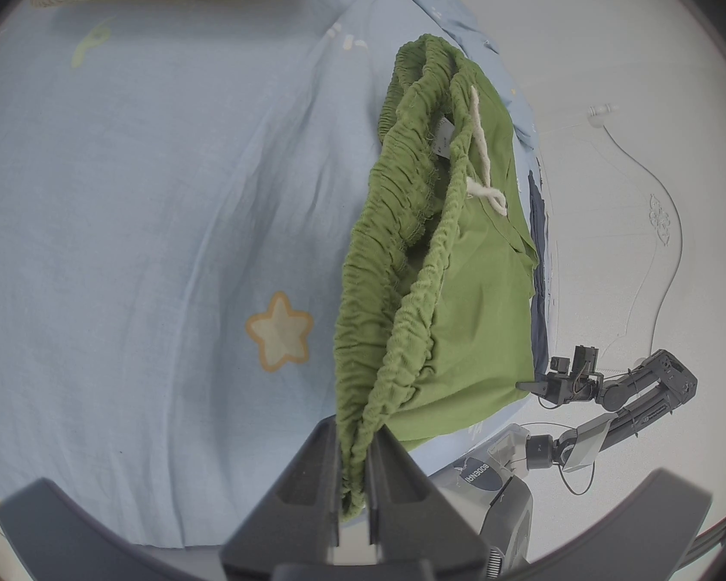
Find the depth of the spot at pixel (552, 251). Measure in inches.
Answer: The spot at pixel (552, 251) sits about 32 in away.
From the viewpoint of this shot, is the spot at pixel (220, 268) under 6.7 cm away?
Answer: No.
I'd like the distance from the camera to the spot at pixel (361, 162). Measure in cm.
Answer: Somewhere near 14 cm.
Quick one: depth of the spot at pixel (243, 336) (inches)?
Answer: Its depth is about 4 in.
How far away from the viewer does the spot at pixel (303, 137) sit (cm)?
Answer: Its depth is about 11 cm.
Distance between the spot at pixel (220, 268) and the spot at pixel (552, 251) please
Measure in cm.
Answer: approx 118 cm
